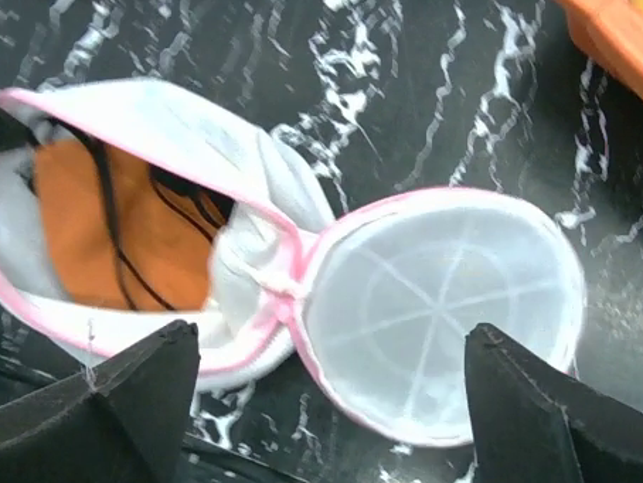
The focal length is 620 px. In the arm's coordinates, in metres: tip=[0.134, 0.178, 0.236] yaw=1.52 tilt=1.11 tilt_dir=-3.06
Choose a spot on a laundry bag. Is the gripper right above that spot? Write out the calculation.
Laundry bag: pixel (206, 211)
Where the gripper would land: (437, 376)
Gap right in the picture ~ -0.129 m
Gap up in the picture ~ 0.097 m
Picture right, in the arm's axes = (cos(yaw), sin(yaw)) = (cos(1.52), sin(1.52)) = (0.051, 0.999)
Picture up, in the arm's axes = (-sin(yaw), cos(yaw)) = (-0.999, 0.051)
Move = gap right * picture right + gap up * picture up = -0.129 * (0.051, 0.999) + 0.097 * (-0.999, 0.051) = (-0.103, -0.124) m
New position = tip + move = (0.134, 0.178) + (-0.103, -0.124) = (0.031, 0.054) m
Distance to move = sqrt((-0.103)**2 + (-0.124)**2) = 0.161 m
Lined up (within 0.02 m)? 0.161 >= 0.02, so no
